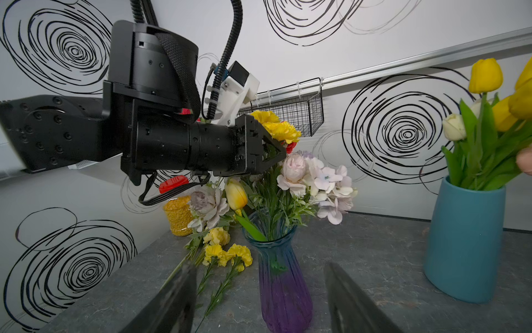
Prompt: Left of the end effector or right of it, where's the yellow tulip?
Response: left

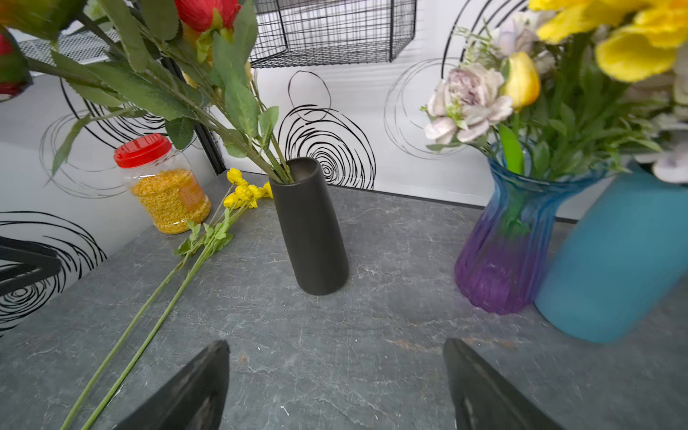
Prompt: Left of the end effector or right of it, where's the black vase?
Response: left

